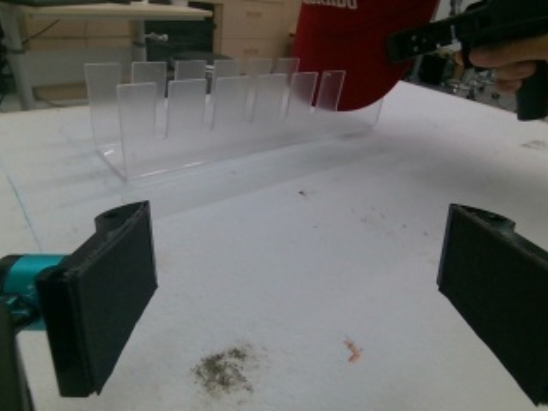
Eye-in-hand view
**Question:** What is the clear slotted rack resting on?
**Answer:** The white tabletop

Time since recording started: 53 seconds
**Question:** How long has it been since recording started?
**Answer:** 53 seconds

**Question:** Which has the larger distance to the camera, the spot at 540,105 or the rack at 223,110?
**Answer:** spot at 540,105

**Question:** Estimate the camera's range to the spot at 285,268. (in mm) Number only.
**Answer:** 205

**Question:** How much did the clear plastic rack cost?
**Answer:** I can't tell its price from the photo.

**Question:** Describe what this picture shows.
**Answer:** A gripper's two black fingers reach over a white tabletop with some dark specks on it, where a clear plastic slotted rack stands near a red item and another black gripper held by a hand.

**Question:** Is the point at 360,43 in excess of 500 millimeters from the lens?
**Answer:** No.

